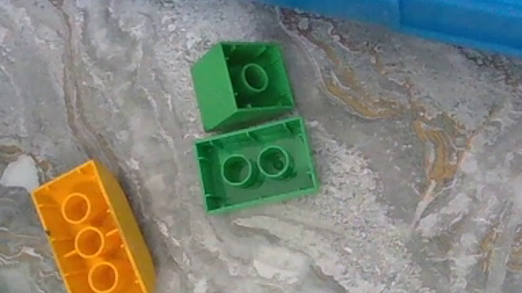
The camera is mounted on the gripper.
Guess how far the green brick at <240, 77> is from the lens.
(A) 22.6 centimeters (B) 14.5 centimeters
(A)
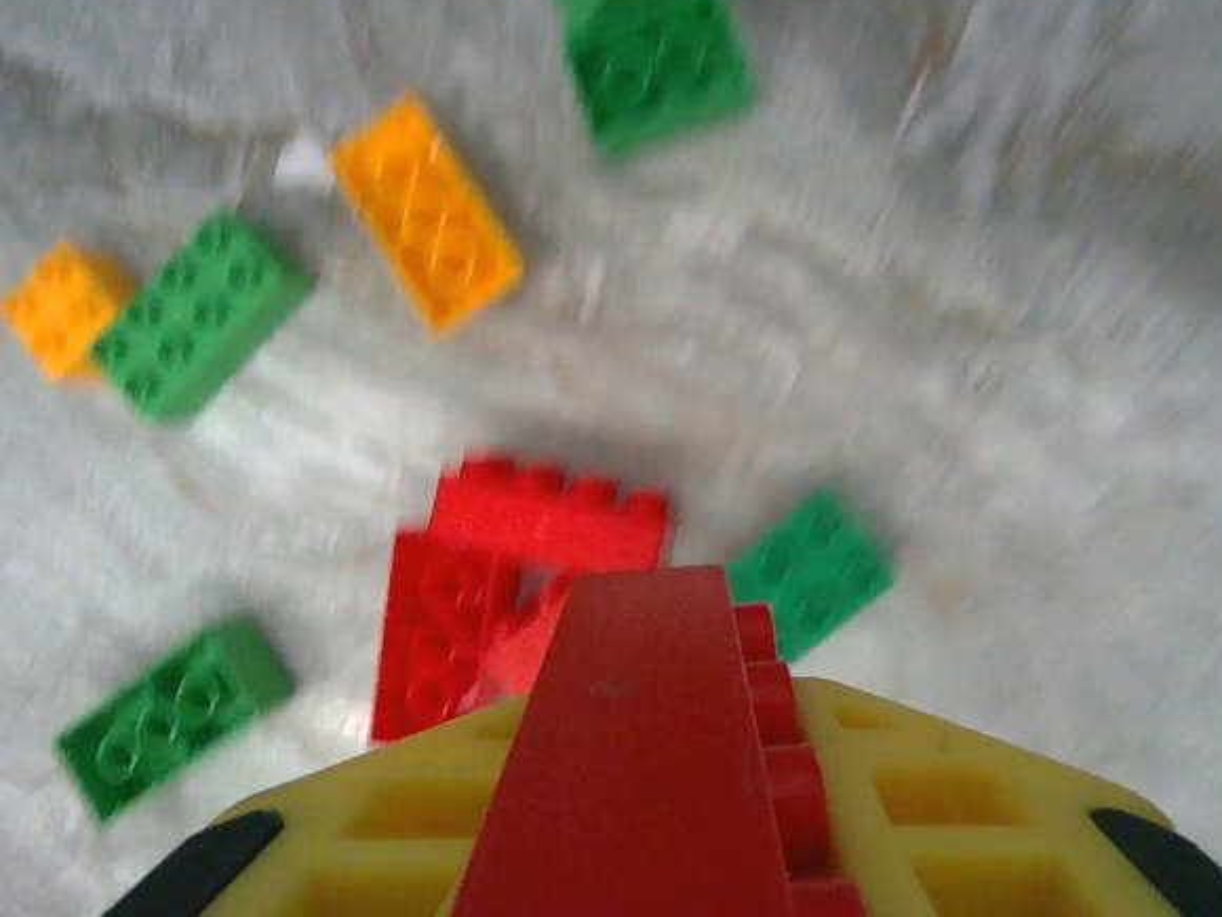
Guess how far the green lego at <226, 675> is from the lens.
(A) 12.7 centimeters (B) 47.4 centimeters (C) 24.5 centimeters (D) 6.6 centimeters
(C)
